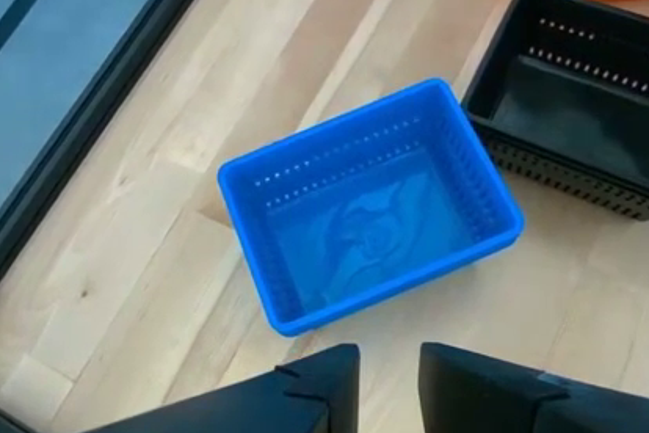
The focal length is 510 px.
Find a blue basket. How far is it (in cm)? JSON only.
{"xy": [370, 207], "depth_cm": 36.6}
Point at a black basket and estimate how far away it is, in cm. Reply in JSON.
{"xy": [616, 98], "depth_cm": 38.1}
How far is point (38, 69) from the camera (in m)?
1.414
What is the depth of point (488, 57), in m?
0.340
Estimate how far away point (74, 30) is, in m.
1.445
